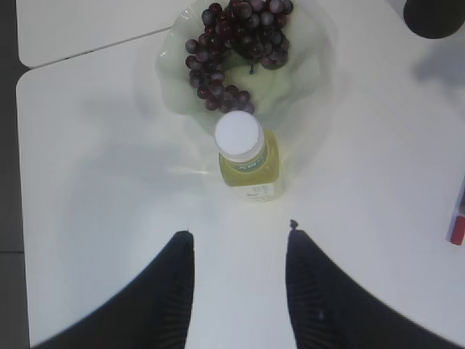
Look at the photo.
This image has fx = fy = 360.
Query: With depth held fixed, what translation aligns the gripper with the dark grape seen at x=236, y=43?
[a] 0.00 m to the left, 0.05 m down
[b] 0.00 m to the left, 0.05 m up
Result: b
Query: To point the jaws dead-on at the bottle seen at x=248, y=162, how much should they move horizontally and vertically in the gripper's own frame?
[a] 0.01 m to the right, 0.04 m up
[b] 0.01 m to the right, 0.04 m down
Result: b
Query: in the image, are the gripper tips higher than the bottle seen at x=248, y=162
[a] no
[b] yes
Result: a
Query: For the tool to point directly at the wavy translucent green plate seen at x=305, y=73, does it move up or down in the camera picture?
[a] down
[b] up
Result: b
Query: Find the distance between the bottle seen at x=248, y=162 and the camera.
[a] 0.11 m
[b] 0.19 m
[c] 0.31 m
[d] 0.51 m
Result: c
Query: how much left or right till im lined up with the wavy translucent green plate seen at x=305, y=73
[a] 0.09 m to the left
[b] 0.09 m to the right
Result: b
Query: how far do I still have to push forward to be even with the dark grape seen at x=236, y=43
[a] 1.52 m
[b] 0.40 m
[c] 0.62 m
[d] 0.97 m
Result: b
